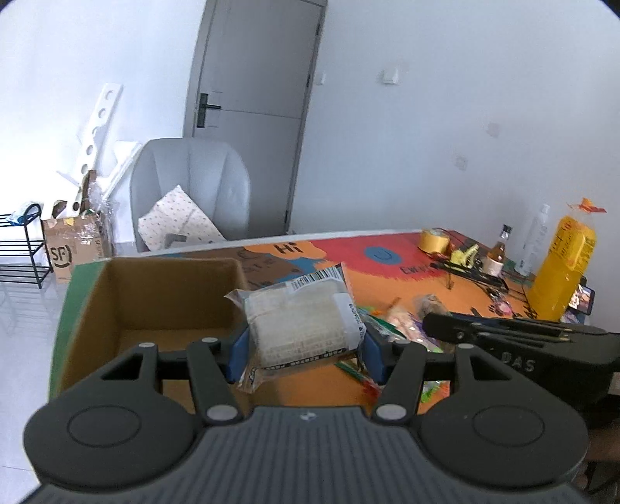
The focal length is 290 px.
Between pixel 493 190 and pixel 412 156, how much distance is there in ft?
1.458

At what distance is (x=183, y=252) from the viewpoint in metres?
0.519

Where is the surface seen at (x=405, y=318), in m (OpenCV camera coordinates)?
(0.127, 0.076, 0.351)

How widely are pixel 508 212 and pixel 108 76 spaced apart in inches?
86.16

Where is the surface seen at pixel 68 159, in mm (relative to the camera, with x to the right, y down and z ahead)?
(-1476, -622, 1243)

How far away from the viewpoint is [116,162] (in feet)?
4.737

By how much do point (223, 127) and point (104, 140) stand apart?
816 millimetres

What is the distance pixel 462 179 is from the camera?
101.6 cm

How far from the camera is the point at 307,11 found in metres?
1.548

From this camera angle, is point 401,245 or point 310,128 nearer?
point 401,245

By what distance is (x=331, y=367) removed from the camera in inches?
12.99

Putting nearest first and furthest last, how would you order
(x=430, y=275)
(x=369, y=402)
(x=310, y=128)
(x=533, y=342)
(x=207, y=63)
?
(x=533, y=342)
(x=369, y=402)
(x=430, y=275)
(x=207, y=63)
(x=310, y=128)

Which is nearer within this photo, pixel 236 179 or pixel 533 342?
pixel 533 342

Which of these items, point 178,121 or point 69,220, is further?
point 178,121

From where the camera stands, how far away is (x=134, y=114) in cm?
139.5

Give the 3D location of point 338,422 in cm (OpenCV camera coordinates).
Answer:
(0.7, 3.6, 5.6)

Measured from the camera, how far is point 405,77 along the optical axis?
3.805 ft

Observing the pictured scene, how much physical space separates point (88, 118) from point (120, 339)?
1.755m

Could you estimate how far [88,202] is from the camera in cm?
129.0

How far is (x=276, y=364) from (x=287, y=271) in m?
0.398

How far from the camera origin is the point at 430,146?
1127mm

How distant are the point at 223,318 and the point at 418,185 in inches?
45.06

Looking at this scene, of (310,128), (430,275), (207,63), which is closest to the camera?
(430,275)
